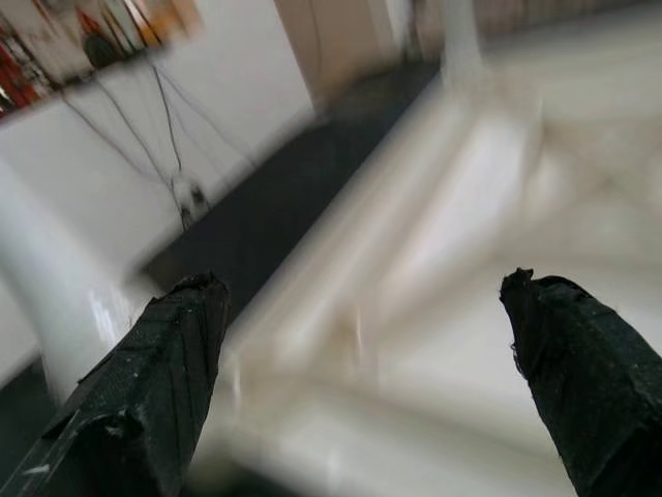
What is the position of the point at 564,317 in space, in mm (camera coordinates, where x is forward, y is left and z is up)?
(78, -43, -13)

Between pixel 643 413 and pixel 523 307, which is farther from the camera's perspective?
pixel 523 307

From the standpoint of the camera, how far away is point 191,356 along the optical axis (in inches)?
3.13

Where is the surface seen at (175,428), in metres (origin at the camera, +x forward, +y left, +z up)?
(0.071, 0.026, -0.031)

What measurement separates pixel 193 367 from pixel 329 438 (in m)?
0.121

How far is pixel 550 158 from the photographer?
0.293m

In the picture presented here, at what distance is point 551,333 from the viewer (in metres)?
0.081

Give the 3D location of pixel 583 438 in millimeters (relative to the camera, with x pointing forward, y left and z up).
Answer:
(72, -43, -33)

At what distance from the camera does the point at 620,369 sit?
64mm

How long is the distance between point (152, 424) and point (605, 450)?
7.1 cm

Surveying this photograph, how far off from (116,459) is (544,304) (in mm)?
79

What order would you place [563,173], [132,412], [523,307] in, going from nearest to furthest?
[132,412] < [523,307] < [563,173]

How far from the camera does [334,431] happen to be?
184 millimetres

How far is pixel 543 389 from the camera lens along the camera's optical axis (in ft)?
0.280

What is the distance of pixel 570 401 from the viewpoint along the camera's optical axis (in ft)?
0.252

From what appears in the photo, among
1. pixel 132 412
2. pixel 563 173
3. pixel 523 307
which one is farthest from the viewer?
pixel 563 173

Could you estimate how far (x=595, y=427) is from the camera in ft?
0.228

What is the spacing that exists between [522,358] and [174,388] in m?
0.073

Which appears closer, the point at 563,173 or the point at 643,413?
the point at 643,413

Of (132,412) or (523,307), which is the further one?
(523,307)

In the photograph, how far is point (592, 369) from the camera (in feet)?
0.231

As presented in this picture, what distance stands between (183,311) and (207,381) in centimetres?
1.6
